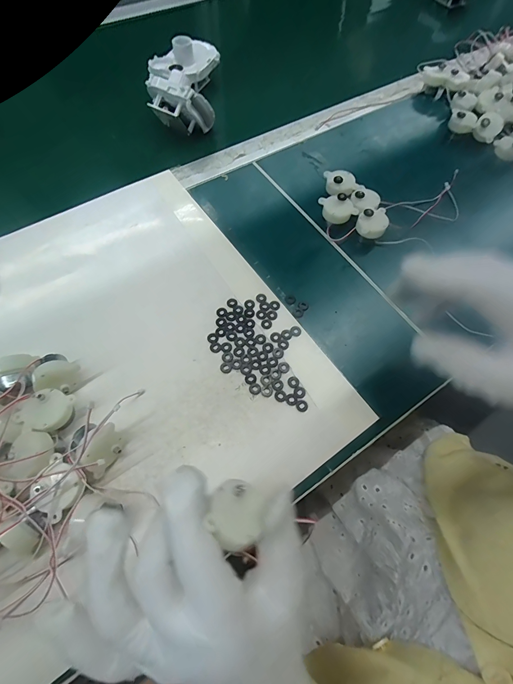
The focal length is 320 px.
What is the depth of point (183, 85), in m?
0.405
